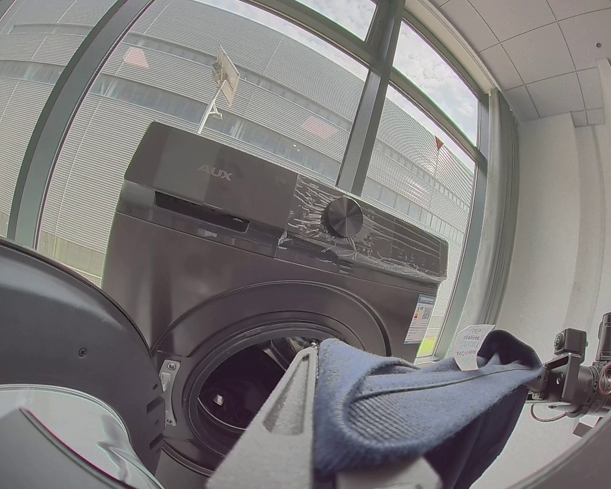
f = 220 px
* **the spot at 248,281 range from camera:** 28.9cm
* **more distant: the spot at 367,215 or the spot at 181,354:** the spot at 367,215
* **proximity winner the spot at 434,188 vs the spot at 265,336:** the spot at 265,336
* **range to the spot at 179,337:** 26.8cm
* **camera-to-spot at 215,195 distance:** 25.3cm
